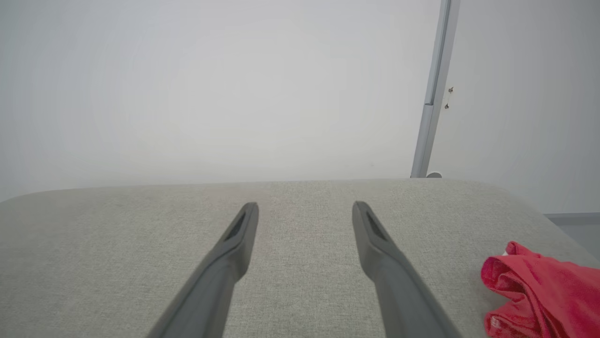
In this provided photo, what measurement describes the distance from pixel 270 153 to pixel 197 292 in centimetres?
53.2

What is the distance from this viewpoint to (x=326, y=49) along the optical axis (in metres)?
0.48

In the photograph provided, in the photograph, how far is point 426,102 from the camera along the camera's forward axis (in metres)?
0.54

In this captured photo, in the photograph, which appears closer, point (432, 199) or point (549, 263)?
point (549, 263)

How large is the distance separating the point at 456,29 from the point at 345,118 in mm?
293

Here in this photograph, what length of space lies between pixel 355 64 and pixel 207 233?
0.43 m

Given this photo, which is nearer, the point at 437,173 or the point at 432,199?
the point at 432,199

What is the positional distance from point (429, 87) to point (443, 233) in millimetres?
371

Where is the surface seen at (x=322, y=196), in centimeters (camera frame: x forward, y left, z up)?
(36.8, -3.6, -4.5)

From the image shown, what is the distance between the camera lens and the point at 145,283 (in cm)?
24.2

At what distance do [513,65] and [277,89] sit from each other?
53.8 cm

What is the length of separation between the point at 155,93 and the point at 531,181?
3.340 feet

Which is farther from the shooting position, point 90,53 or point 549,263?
point 90,53

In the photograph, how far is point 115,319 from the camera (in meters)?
0.21

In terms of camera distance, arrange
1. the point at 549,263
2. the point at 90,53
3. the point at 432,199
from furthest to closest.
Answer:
the point at 90,53 > the point at 432,199 > the point at 549,263

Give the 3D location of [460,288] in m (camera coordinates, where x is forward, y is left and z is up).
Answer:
(0.218, -0.155, -0.115)

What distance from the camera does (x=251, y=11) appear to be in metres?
0.44

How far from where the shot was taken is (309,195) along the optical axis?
1.222 feet

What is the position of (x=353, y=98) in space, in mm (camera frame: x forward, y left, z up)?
(527, -123, 159)

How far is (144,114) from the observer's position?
536 mm

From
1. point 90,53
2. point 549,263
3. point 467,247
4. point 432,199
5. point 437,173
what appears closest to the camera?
point 549,263

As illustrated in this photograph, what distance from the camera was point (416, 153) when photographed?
590 mm

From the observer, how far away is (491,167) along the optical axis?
2.049ft
